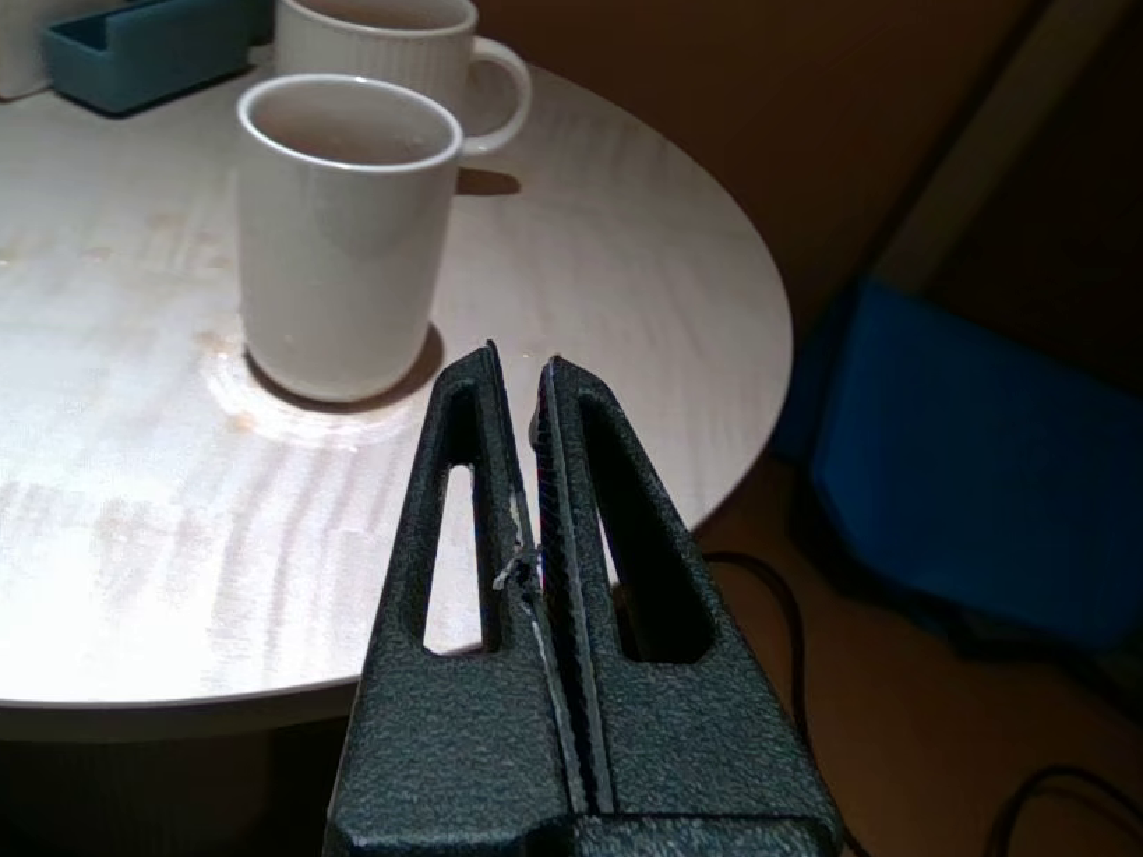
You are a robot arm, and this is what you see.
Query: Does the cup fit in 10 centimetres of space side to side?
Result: Yes
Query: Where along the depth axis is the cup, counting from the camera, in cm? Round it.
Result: Estimated at 28 centimetres.
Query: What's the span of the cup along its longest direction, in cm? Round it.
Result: Roughly 12 centimetres.
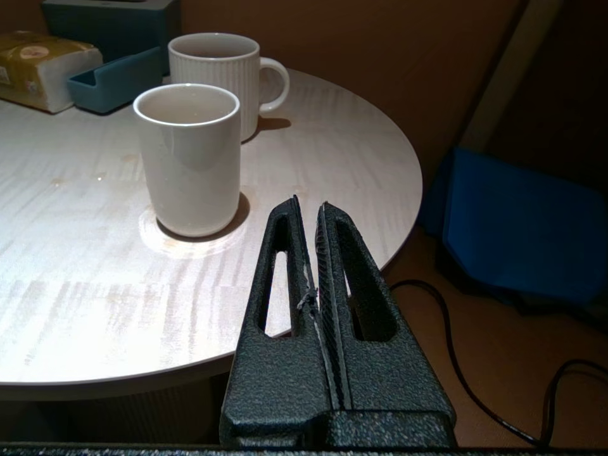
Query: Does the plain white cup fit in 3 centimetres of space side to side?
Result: No
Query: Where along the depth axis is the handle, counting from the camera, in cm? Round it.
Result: Estimated at 45 centimetres.
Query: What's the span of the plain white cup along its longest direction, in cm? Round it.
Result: Roughly 11 centimetres.
